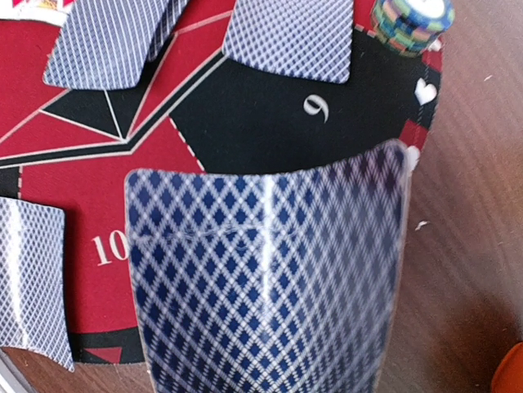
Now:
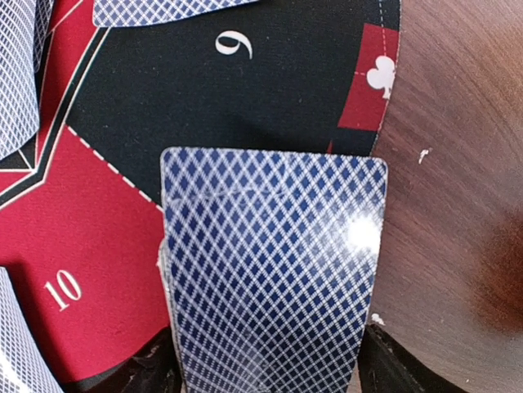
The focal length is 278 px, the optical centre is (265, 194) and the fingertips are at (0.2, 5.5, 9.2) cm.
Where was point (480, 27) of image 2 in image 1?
[489, 139]
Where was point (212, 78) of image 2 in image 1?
[294, 127]
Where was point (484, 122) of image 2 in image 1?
[472, 212]
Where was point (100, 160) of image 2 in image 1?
[191, 155]
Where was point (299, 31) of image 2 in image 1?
[362, 112]
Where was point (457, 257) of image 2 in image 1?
[428, 309]
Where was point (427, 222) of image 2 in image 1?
[411, 274]
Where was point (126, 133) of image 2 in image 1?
[220, 142]
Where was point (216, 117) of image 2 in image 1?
[290, 156]
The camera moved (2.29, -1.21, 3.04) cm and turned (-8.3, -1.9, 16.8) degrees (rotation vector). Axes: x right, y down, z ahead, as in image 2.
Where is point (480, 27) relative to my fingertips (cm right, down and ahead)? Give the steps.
Match in image 1: (489, 139)
Lens distortion: too large to triangulate
Estimated depth ≈ 9.2 cm
Right of the camera ≈ 10.7 cm
Down from the camera ≈ -8.3 cm
From the fingertips = (right, down, depth) − fingertips = (10.7, -8.3, 9.2) − (0.2, 5.5, 9.2) = (10.5, -13.8, 0.0) cm
Between the fingers? no
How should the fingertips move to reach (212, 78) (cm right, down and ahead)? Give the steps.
Match in image 1: (294, 127)
Lens distortion: small
Corrected for the turn = (294, 127) rotated by (8.3, 1.9, -16.8) degrees = (277, 75)
Shift in x = 277 − 212 = 65 px
Pixels from centre = 277 − 265 = 12 px
Depth = (focal length × move right − pixels from centre × move ahead) / shift = (278 × 2.29 − 12 × 3.04) / 65 = (636.62 − 36.48) / 65 = 600.14 / 65 = 9.2 cm
Right of the camera ≈ -1.9 cm
Down from the camera ≈ -4.1 cm
From the fingertips = (right, down, depth) − fingertips = (-1.9, -4.1, 9.2) − (0.2, 5.5, 9.2) = (-2.1, -9.6, 0.0) cm
Between the fingers? no
